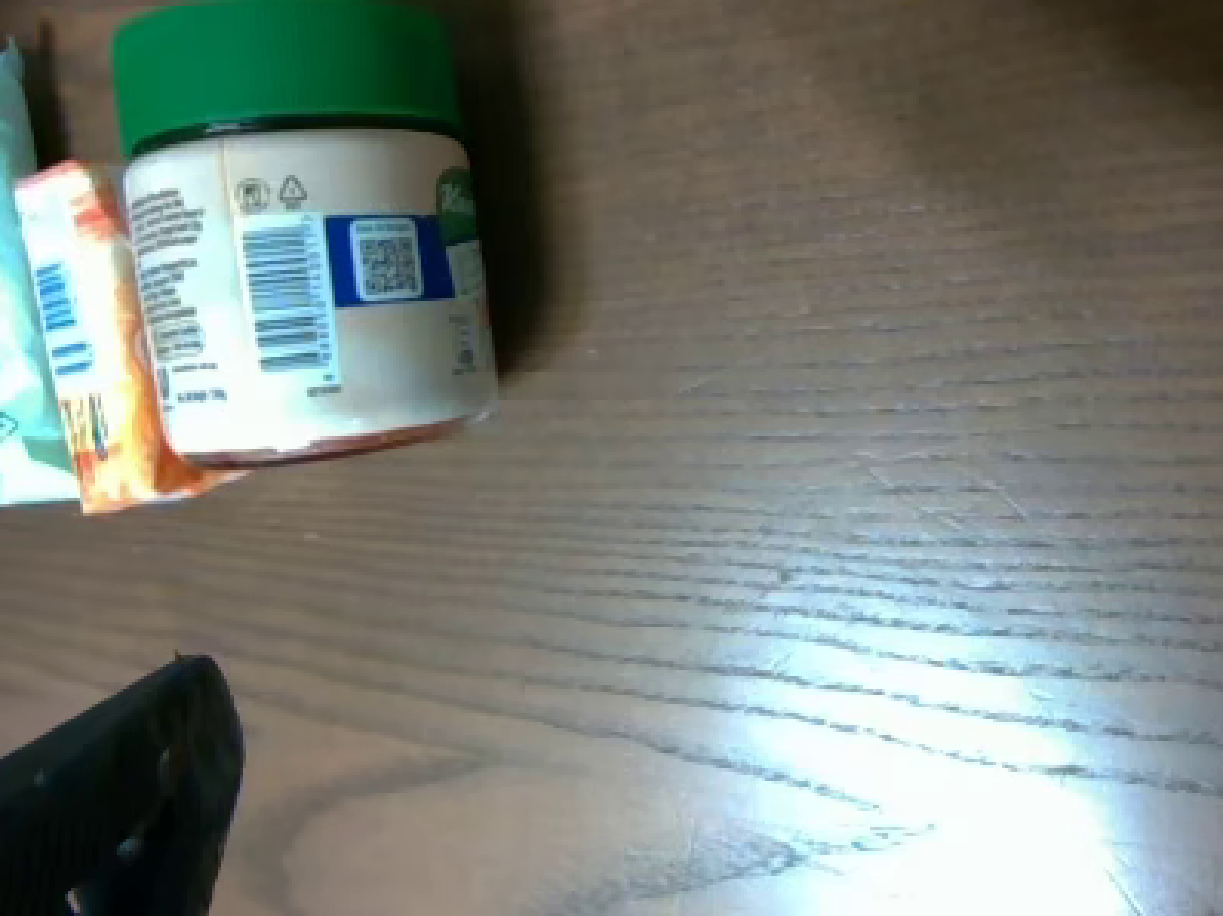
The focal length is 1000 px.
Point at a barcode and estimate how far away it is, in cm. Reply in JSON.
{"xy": [281, 250], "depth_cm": 17.7}
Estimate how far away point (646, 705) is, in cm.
23.2
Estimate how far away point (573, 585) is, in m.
0.236
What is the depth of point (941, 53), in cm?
19.2
